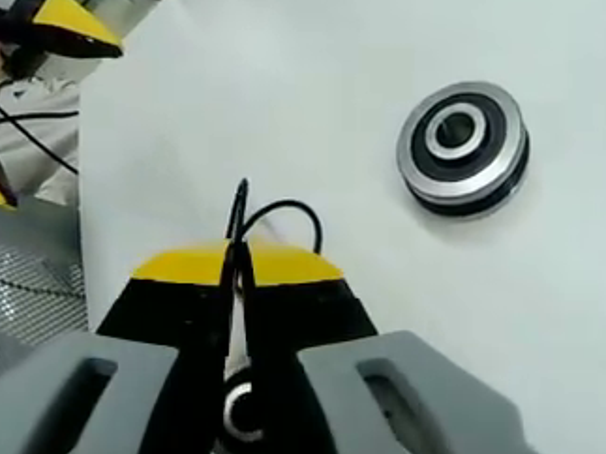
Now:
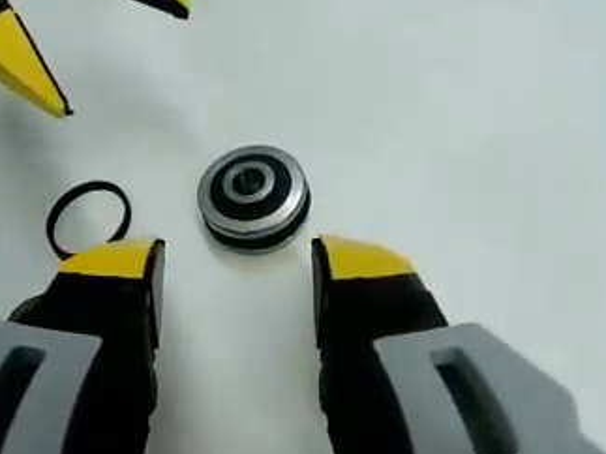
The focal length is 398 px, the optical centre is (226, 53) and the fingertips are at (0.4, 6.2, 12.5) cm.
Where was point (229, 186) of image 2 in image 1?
[434, 142]
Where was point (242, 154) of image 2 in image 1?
[439, 100]
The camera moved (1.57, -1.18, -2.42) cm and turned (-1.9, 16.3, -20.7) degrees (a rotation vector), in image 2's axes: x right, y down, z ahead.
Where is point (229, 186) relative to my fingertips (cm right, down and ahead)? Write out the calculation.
Match in image 1: (434, 142)
Lens distortion: too large to triangulate
Depth: about 14.2 cm
Right of the camera: about 0.1 cm
Down from the camera: about 5.0 cm
Offset = (right, down, depth) - fingertips = (0.1, 5.0, 14.2) - (0.4, 6.2, 12.5) = (-0.3, -1.2, 1.7) cm
If I closed now, would that point be between the fingertips? no
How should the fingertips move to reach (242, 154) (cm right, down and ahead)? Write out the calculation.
Match in image 1: (439, 100)
Lens distortion: too large to triangulate
Depth: about 15.5 cm
Right of the camera = (x - centre x) * depth / focal length = (242 - 226) * 15.5 / 398 = 0.6 cm
Down from the camera = (y - centre y) * depth / focal length = (154 - 53) * 15.5 / 398 = 3.9 cm
Offset = (right, down, depth) - fingertips = (0.6, 3.9, 15.5) - (0.4, 6.2, 12.5) = (0.2, -2.3, 3.0) cm
If I closed now, would that point be between the fingertips? no
